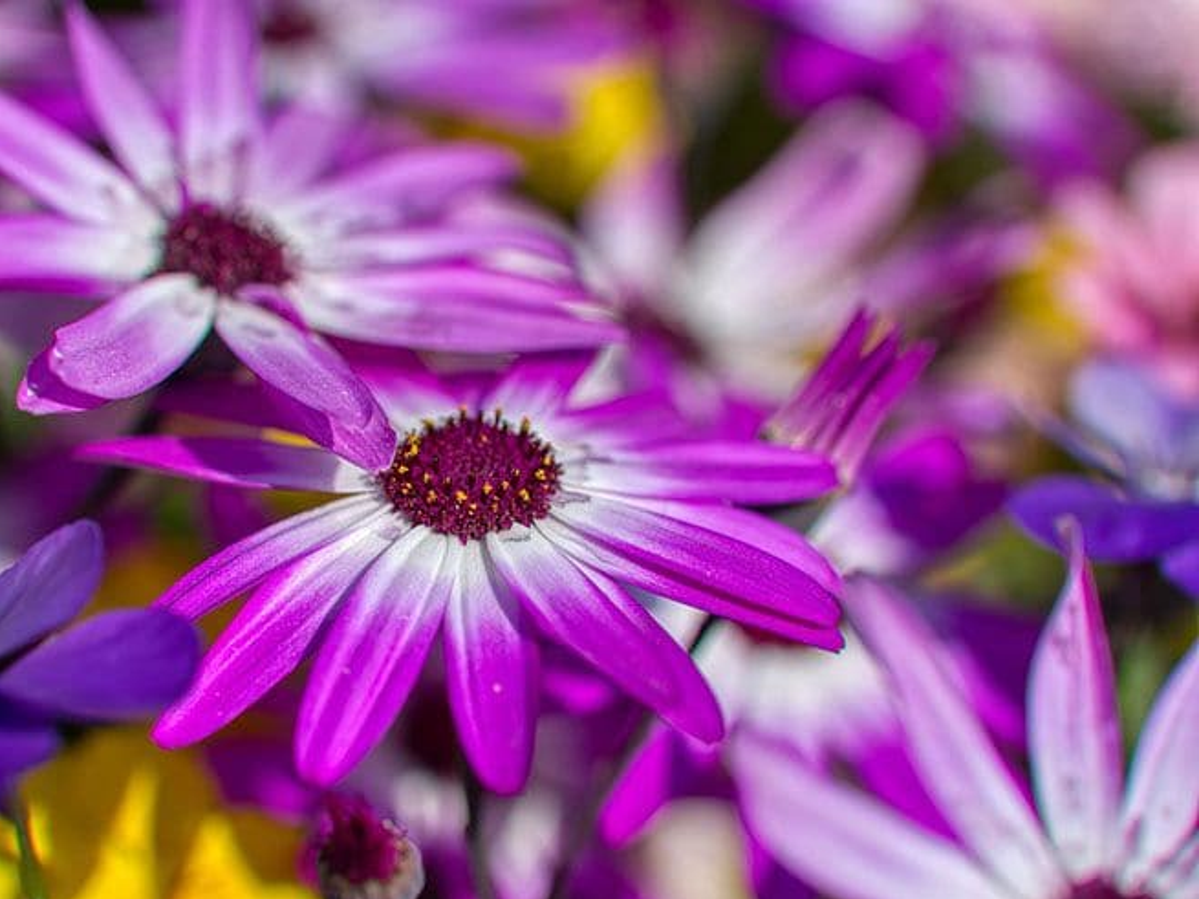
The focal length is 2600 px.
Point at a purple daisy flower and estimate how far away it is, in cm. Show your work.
Position in the image: (489, 557)
Edges: (160, 601), (835, 480)
Size in pixels = √((835 − 160)² + (601 − 480)²) = 686 px
Actual size ≈ 4.9 cm
Distance from the camera = focal length × actual size ÷ size in pixels = 2600 × 4.9 ÷ 686 = 18.6 cm
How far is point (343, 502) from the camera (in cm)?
19.1
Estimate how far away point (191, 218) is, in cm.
20.6
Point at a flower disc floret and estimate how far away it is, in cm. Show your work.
Position in the image: (473, 475)
Edges: (379, 478), (562, 471)
Size in pixels = √((562 − 379)² + (478 − 471)²) = 183 px
Actual size ≈ 1.4 cm
Distance from the camera = focal length × actual size ÷ size in pixels = 2600 × 1.4 ÷ 183 = 19.9 cm
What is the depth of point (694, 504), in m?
0.191
